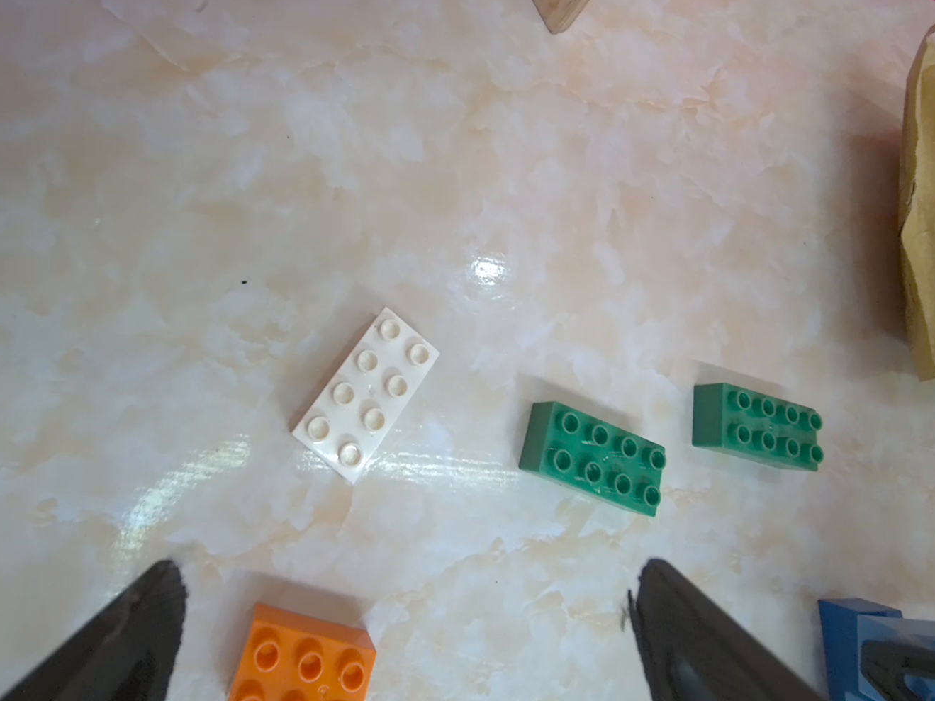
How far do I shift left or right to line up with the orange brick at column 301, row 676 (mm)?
left: 41 mm
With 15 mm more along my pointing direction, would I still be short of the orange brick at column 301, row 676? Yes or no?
yes
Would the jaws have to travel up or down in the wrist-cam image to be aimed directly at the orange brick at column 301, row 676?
down
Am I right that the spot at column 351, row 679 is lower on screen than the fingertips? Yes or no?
yes
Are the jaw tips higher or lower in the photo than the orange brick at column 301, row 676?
higher
